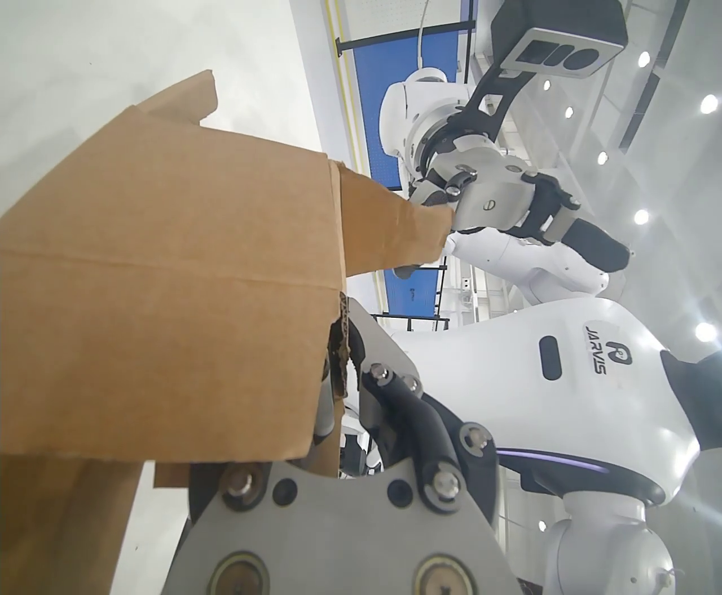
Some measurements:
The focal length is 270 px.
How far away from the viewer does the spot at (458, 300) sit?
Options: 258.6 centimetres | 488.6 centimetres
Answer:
488.6 centimetres
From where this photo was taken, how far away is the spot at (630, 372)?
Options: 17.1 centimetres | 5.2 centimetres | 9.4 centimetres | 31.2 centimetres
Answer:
31.2 centimetres
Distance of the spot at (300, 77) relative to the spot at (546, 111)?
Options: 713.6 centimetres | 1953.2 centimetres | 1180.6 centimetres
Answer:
713.6 centimetres
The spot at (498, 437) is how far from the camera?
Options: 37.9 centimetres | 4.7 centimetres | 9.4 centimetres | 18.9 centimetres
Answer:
37.9 centimetres
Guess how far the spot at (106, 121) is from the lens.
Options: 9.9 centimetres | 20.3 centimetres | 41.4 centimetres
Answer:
20.3 centimetres
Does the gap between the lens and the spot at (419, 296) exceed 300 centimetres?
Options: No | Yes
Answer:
Yes
